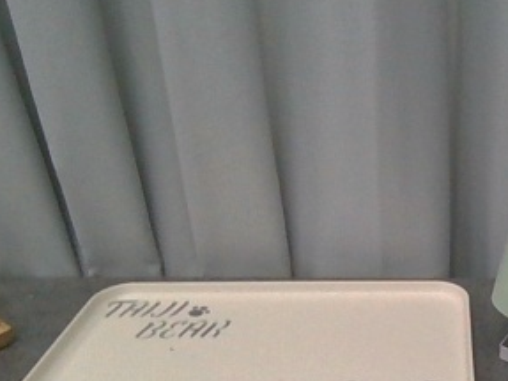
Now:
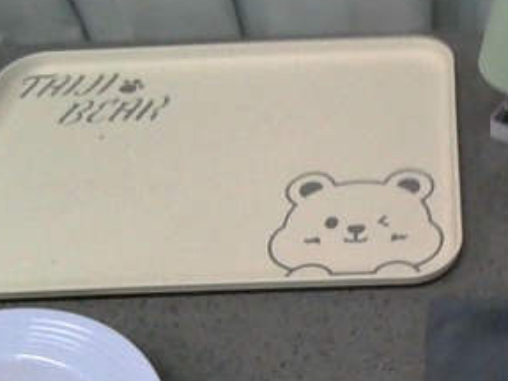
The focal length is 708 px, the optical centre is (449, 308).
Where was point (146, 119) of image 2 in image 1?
[209, 337]
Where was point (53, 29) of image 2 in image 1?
[138, 266]
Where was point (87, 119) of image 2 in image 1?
[160, 335]
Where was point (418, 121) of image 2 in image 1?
[439, 345]
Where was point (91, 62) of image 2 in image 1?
[166, 292]
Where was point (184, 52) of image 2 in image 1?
[245, 287]
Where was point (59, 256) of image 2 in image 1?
out of view
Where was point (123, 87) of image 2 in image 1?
[191, 312]
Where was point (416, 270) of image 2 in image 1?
out of view
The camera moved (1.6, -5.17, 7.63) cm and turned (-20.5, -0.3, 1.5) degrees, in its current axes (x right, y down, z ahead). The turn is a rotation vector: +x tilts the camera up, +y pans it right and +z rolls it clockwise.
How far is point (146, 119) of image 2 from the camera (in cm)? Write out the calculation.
Same point in image 1: (209, 337)
Lens distortion: small
With the camera's turn undone = (209, 337) rotated by (20.5, 0.3, -1.5) degrees = (199, 83)
Disparity in x = 199 - 146 = 53 px
Pixels from centre = 199 - 449 = -250 px
Depth = (focal length * move right - pixels from centre * move ahead) / disparity = (708 * 1.6 - (-250) * 7.63) / 53 = (1132.8 - (-1907.5)) / 53 = 3040.3 / 53 = 57.4 cm
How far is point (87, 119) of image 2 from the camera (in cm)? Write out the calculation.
Same point in image 1: (160, 335)
Lens distortion: small
With the camera's turn undone = (160, 335) rotated by (20.5, 0.3, -1.5) degrees = (147, 82)
Disparity in x = 147 - 87 = 60 px
Pixels from centre = 147 - 449 = -302 px
Depth = (focal length * move right - pixels from centre * move ahead) / disparity = (708 * 1.6 - (-302) * 7.63) / 60 = (1132.8 - (-2304.26)) / 60 = 3437.06 / 60 = 57.3 cm
